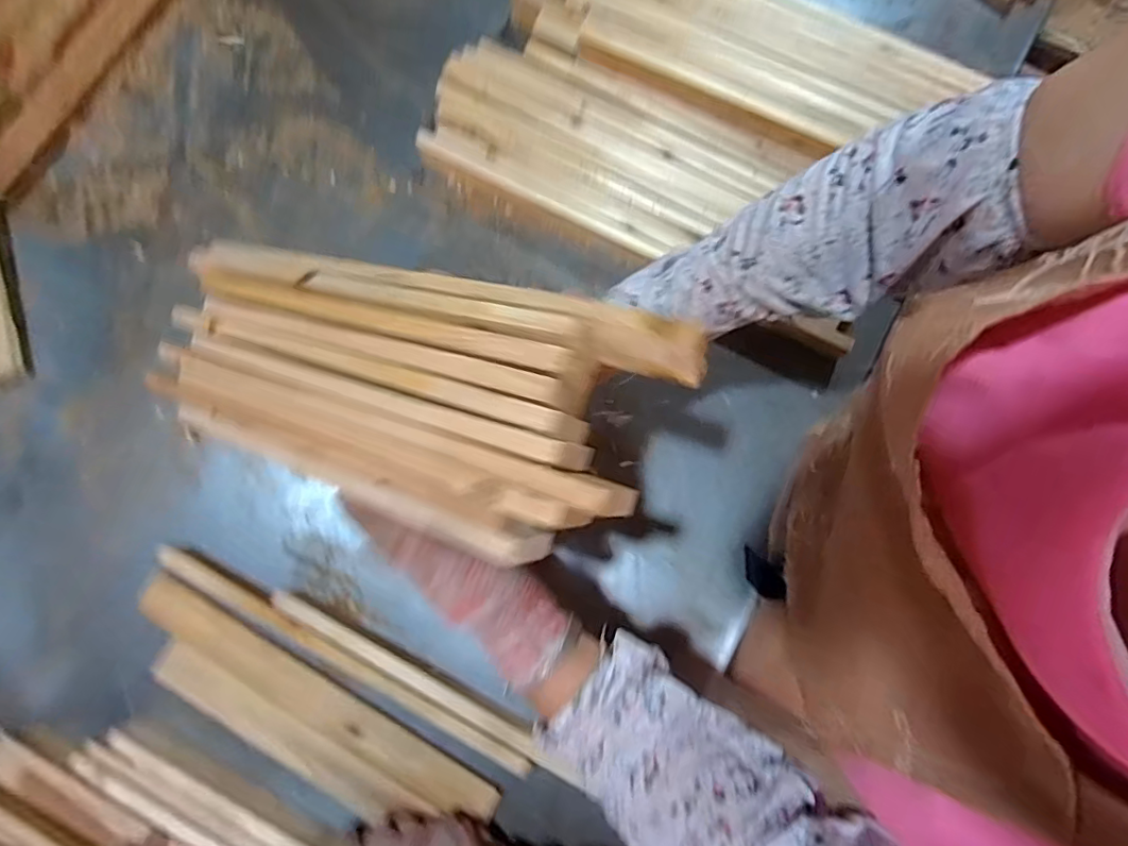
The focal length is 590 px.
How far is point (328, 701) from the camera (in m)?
0.552
